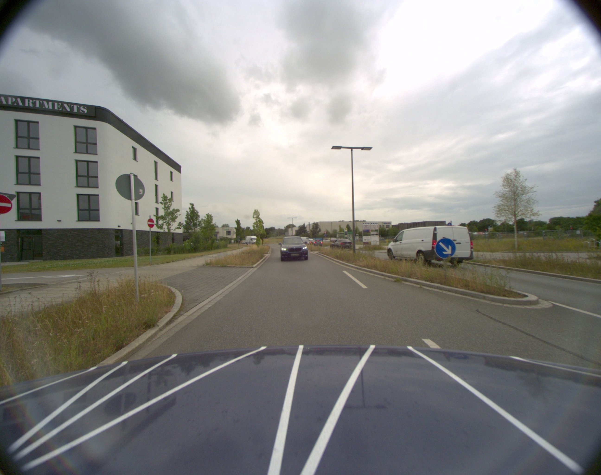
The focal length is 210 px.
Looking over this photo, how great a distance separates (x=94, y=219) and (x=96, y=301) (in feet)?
73.0

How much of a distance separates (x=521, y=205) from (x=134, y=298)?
24.6 meters

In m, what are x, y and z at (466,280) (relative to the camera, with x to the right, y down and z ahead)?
(4.19, 1.04, 5.38)

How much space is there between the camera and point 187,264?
43.9ft

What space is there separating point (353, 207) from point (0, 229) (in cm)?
2952

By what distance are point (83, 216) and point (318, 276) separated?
24.6m

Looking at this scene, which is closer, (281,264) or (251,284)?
(251,284)

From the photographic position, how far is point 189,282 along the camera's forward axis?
26.7ft

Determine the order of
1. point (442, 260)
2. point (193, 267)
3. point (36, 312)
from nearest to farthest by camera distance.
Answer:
point (36, 312)
point (442, 260)
point (193, 267)

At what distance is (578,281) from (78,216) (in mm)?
32943

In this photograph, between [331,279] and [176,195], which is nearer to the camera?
[331,279]

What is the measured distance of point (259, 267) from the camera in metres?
12.3

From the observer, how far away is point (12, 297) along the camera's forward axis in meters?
5.97

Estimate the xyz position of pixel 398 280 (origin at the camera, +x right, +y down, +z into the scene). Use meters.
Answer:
(3.15, 1.32, 6.87)

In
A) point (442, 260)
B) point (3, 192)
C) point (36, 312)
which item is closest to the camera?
point (36, 312)

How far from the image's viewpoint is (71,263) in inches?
637

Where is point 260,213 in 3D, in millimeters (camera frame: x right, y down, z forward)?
(-6170, -3947, 31254)

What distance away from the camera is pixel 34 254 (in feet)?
62.2

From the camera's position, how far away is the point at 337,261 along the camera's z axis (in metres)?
12.6

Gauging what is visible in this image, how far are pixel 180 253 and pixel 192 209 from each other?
9.43 m

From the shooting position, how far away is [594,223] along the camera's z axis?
22.4 m

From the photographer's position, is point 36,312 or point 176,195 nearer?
point 36,312

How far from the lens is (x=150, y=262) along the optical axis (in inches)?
577
